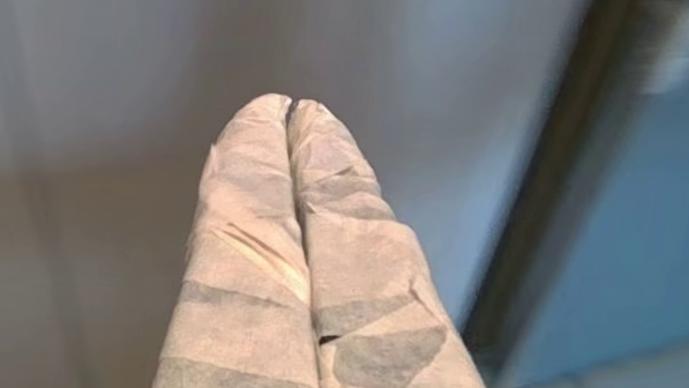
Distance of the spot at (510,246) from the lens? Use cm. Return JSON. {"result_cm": 105.4}
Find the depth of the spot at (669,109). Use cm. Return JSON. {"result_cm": 79.7}
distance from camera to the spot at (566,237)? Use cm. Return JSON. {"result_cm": 94.2}
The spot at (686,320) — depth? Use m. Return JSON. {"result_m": 1.252}
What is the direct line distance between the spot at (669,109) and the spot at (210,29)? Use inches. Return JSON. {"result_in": 18.4}
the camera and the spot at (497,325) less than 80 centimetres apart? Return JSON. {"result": false}
